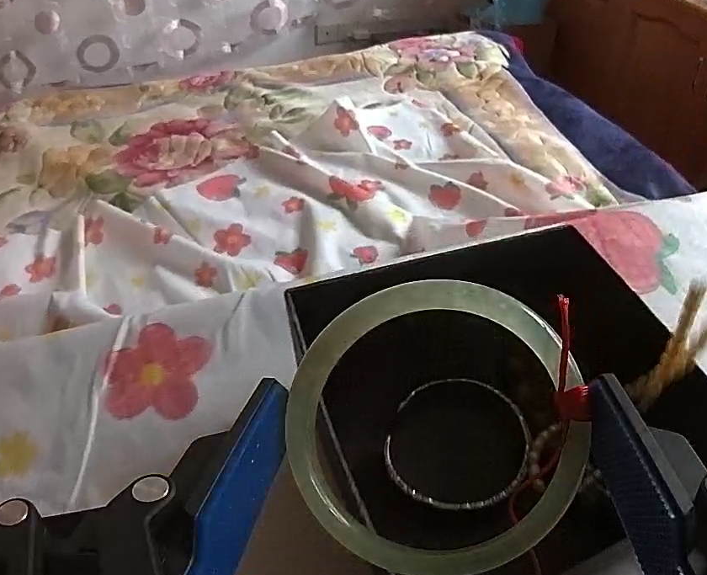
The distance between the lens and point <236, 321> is 25.3 cm.
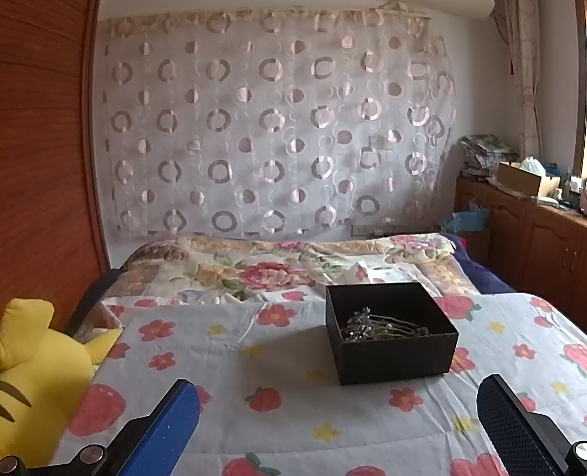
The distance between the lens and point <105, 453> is 6.2 cm.
